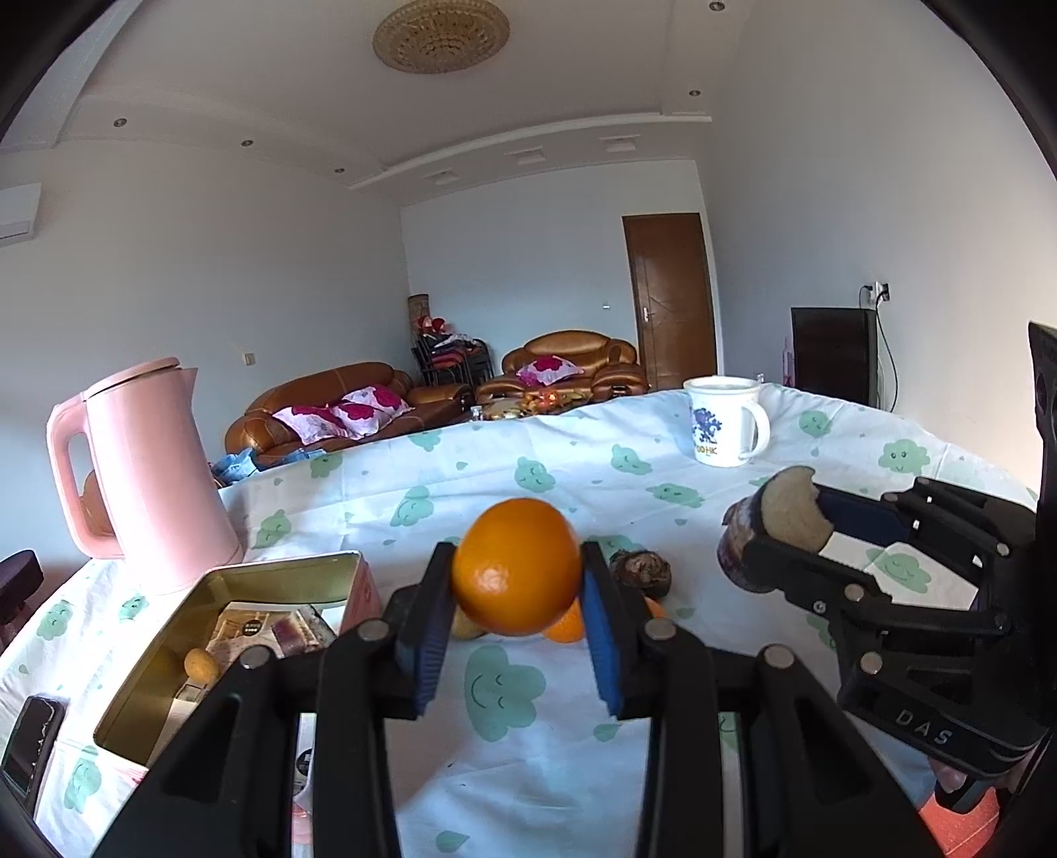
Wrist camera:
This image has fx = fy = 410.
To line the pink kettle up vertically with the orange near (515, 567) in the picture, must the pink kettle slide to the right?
Yes.
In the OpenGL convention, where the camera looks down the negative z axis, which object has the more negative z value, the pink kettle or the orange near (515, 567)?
The pink kettle.
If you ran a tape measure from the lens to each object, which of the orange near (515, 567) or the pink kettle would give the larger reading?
The pink kettle.
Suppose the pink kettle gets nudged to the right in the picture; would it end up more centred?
Yes.
